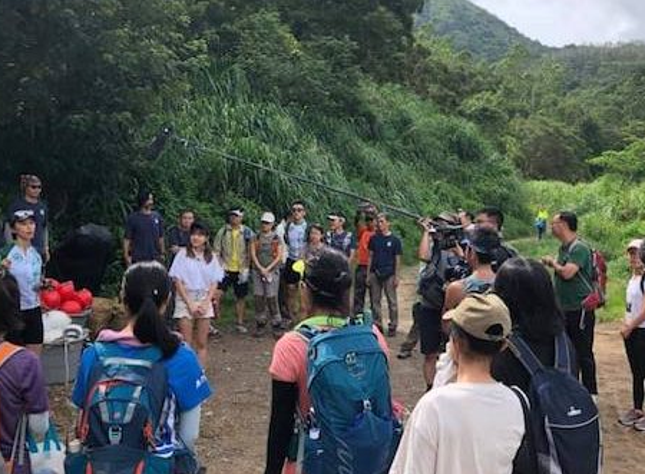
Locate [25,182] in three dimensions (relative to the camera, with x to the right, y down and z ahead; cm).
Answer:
(-279, -52, 728)

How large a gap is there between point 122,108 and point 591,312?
21.9 feet

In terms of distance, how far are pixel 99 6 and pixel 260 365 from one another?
14.4ft

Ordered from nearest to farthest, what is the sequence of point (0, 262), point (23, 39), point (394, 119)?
1. point (0, 262)
2. point (23, 39)
3. point (394, 119)

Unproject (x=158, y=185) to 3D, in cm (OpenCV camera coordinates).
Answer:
(-255, -81, 1192)

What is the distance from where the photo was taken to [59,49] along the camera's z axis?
8.56 meters

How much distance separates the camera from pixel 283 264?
32.0 feet

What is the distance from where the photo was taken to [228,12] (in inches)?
697

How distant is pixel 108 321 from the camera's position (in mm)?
7757

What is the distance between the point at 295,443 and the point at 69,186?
29.4 feet

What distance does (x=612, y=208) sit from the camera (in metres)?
25.7

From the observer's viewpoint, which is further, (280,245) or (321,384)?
(280,245)

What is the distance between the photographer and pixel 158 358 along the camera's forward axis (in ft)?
8.71

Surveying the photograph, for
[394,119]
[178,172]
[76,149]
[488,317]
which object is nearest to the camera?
[488,317]

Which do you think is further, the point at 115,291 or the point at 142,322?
the point at 115,291

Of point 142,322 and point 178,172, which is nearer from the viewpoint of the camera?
point 142,322

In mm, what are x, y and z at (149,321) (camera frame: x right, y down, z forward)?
(-591, 290, 2642)

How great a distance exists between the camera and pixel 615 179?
3275 cm

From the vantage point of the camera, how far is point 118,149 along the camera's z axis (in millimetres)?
10496

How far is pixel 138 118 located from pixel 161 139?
1.22 m

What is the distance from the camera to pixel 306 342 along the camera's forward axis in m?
2.66

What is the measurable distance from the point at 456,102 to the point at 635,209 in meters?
11.7

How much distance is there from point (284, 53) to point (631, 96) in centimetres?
4547
